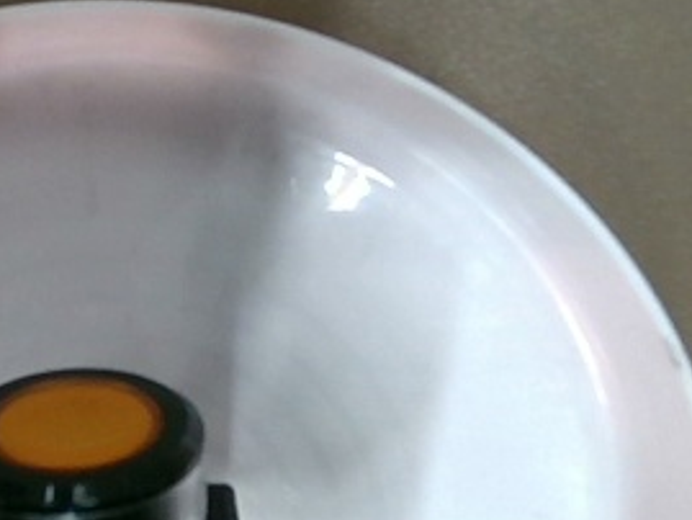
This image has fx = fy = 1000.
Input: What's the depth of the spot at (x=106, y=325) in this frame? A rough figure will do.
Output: ~16 centimeters.
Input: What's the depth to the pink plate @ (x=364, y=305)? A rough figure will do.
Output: ~16 centimeters.
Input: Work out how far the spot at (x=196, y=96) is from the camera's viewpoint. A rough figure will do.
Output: ~15 centimeters.
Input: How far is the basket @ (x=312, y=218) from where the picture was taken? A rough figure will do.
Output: Not in the image.
